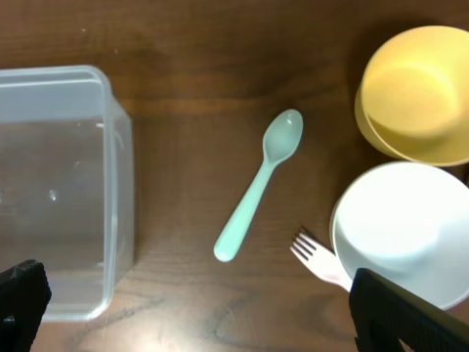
- how far in front of the tool tip is the white bowl seen at (413,235), along the approach
I need it in m. Number only.
= 0.174
- how much left or right till im lined up with the white bowl seen at (413,235)
I need it in m.
= right: 0.204
